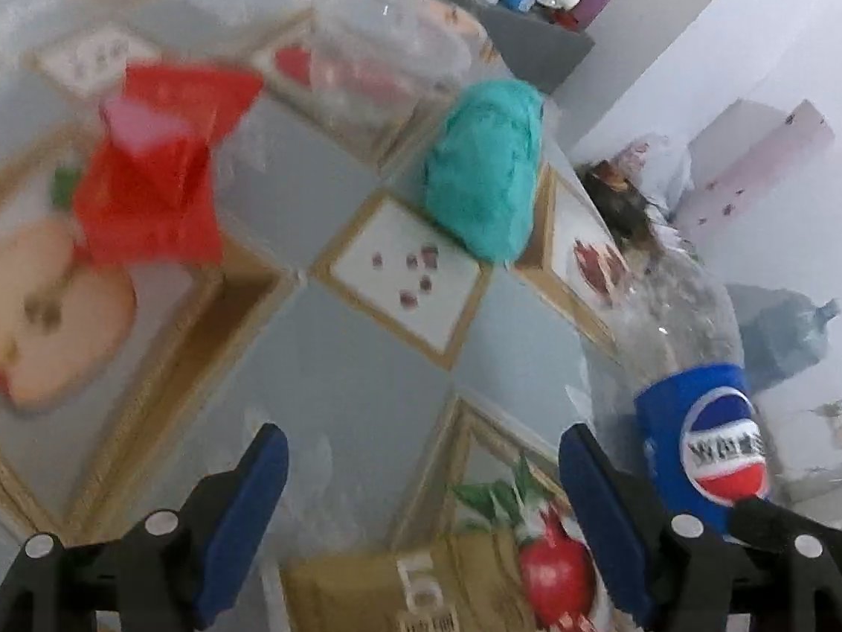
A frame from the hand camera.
Input: To grasp the teal bag, what opening width is needed?
Output: Around 2.1 inches across.
Input: please estimate depth for the teal bag
Output: Its depth is about 7.7 inches.
